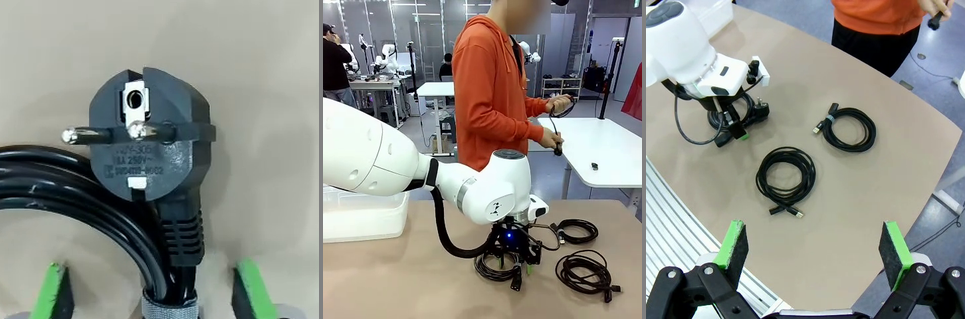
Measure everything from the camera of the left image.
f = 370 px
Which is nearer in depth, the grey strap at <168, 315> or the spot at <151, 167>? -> The spot at <151, 167>.
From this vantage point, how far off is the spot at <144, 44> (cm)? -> 12.6cm.
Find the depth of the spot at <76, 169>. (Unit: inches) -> 5.0in.
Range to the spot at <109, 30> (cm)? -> 12.3cm.
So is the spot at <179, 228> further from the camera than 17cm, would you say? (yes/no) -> No.
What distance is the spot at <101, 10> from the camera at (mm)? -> 121mm.
